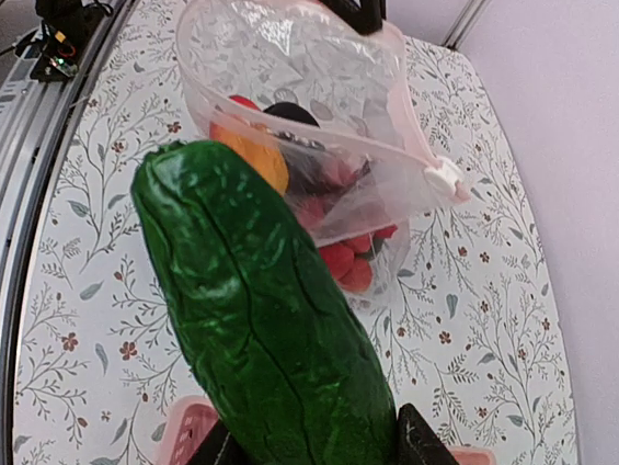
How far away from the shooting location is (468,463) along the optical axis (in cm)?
29.3

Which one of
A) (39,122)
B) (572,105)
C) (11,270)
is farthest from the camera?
(572,105)

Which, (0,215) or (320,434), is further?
(0,215)

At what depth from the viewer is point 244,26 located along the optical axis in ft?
0.74

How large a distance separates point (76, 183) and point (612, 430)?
0.78 m

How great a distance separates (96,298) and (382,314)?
0.31 meters

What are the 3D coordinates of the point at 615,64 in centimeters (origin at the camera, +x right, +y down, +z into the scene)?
(45.3, -25.0, 38.5)

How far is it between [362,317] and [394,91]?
271 mm

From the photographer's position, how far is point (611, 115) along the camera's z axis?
40.3 centimetres

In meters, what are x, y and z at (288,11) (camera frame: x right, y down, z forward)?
(-0.014, -0.143, 0.213)

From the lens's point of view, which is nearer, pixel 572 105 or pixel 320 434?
pixel 320 434

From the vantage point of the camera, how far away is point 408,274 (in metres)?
0.44

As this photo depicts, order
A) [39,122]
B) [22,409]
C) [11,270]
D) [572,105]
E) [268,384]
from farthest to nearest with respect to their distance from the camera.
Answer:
[572,105], [39,122], [11,270], [22,409], [268,384]

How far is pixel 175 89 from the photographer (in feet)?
1.56

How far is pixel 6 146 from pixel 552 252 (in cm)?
82.2

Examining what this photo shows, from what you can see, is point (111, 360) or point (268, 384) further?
point (111, 360)

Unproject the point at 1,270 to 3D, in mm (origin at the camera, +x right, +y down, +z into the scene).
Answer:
(-336, 42, 311)

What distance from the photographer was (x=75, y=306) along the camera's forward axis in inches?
12.71

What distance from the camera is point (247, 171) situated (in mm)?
63

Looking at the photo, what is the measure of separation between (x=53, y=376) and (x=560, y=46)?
0.84 m

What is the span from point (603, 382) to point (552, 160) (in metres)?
0.36

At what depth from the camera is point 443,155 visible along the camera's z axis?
1.816 ft

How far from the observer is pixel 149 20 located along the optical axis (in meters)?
0.53
